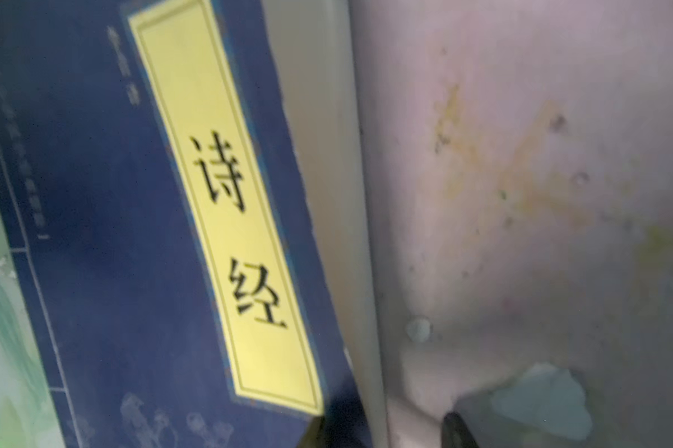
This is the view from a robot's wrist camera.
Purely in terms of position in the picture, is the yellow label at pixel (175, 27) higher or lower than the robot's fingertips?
higher
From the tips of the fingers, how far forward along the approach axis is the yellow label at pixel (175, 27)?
2.8 centimetres
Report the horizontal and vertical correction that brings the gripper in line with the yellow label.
left: 4.8 centimetres, then up: 8.4 centimetres
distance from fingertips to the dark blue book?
10.6 centimetres
